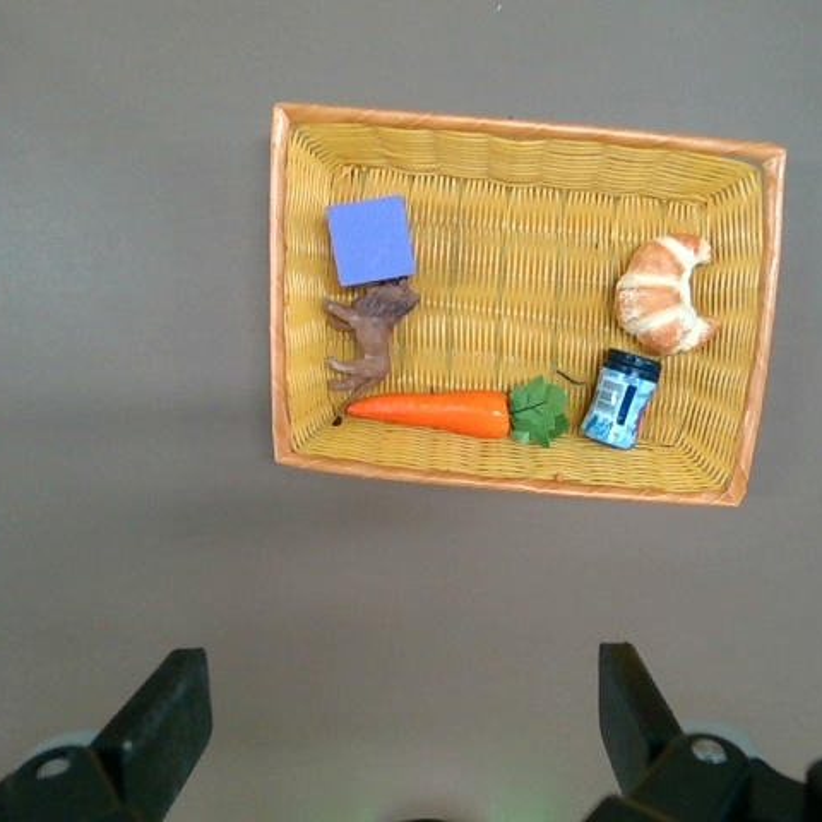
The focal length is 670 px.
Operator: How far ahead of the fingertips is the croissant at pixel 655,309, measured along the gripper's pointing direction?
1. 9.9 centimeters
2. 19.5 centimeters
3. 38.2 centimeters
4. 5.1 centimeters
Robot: 3
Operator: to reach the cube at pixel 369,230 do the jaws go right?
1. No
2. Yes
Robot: 1
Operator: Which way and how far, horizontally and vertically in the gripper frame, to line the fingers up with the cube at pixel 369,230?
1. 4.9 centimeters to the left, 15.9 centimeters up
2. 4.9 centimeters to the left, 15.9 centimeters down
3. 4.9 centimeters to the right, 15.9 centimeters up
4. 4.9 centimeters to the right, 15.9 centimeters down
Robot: 1
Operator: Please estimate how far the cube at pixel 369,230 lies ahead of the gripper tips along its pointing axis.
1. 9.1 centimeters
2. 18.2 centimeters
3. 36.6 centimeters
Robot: 3
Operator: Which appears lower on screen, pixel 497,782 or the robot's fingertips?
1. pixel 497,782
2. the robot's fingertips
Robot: 1
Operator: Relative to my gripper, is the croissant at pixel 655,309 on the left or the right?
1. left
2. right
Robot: 2
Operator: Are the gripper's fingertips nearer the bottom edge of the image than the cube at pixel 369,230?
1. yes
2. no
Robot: 1
